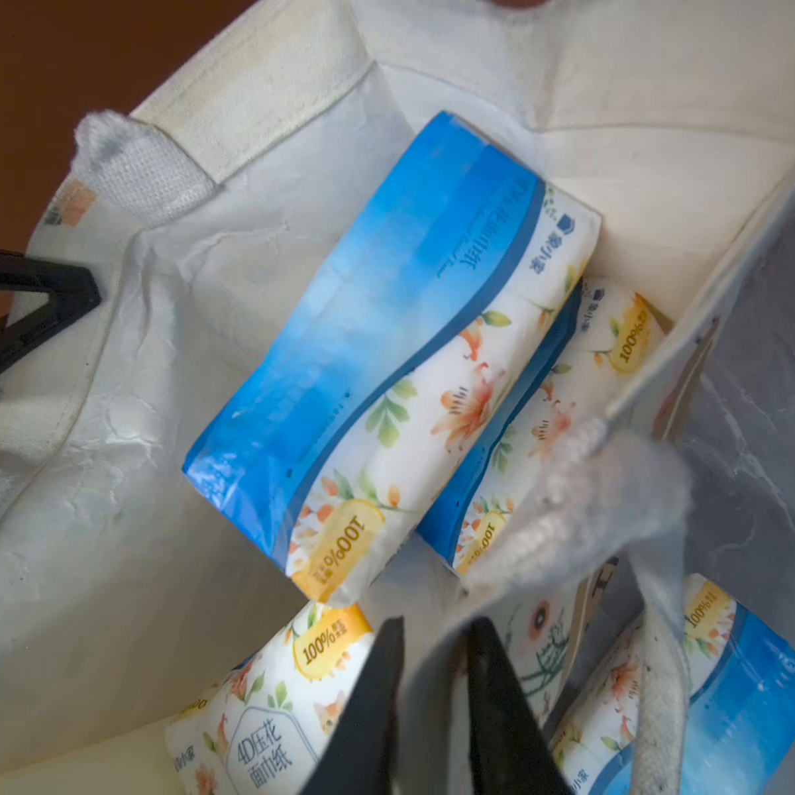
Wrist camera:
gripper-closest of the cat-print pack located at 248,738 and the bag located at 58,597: The cat-print pack.
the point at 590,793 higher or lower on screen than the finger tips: Lower.
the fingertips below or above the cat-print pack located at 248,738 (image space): Above.
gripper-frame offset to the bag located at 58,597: 15.8 cm left, 6.7 cm down and 6.5 cm forward.
